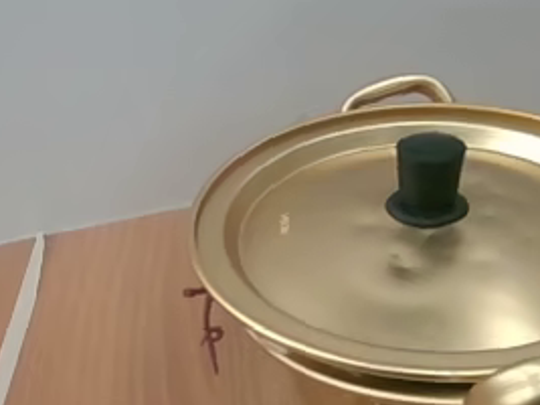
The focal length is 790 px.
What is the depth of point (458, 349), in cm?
22.3
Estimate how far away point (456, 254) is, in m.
0.254
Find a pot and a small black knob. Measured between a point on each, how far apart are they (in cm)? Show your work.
Pot: at (510, 391), depth ≈ 18.3 cm
Small black knob: at (429, 158), depth ≈ 25.4 cm
Offset in the image plane ≈ 6.6 cm
Depth offset = 25.4 − 18.3 = 7.1 cm
Total distance = √(offset in the image plane² + depth offset²) = √(6.6² + 7.1²) = 9.7 cm
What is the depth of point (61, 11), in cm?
43.1
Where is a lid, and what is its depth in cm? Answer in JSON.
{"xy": [502, 239], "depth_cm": 25.7}
